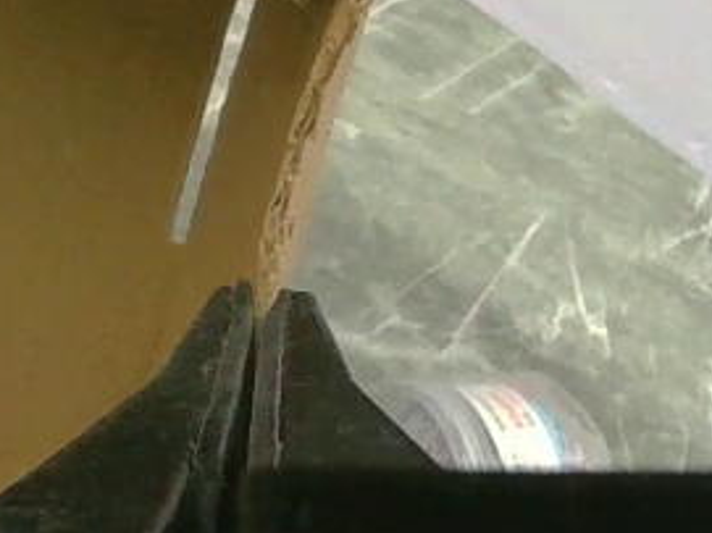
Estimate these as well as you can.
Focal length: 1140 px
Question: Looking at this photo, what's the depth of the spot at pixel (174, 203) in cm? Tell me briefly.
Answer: 24.5 cm or so.

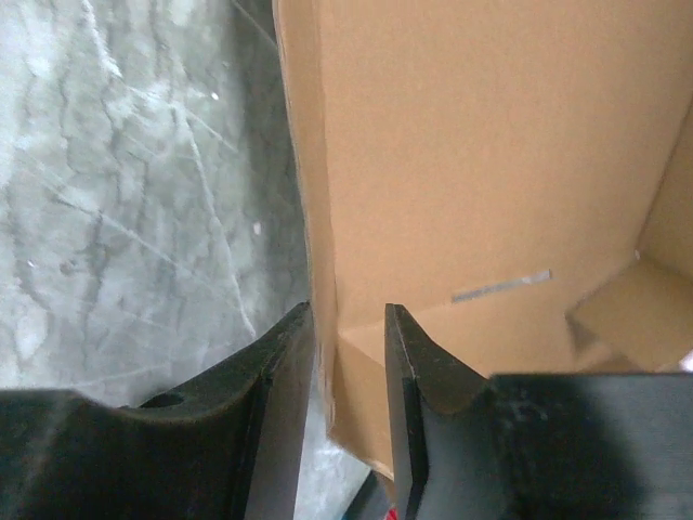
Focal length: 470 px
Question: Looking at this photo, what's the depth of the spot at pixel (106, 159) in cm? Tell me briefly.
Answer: 13.6 cm or so.

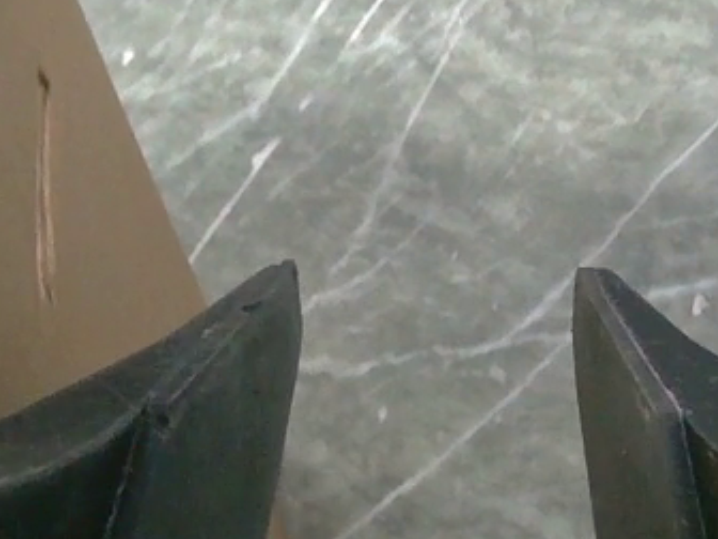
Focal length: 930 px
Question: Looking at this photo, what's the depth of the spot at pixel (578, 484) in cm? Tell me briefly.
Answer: 34.3 cm or so.

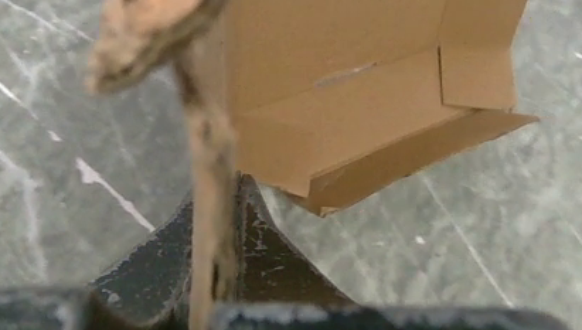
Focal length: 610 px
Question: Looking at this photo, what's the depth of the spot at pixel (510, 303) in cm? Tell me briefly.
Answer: 41.6 cm or so.

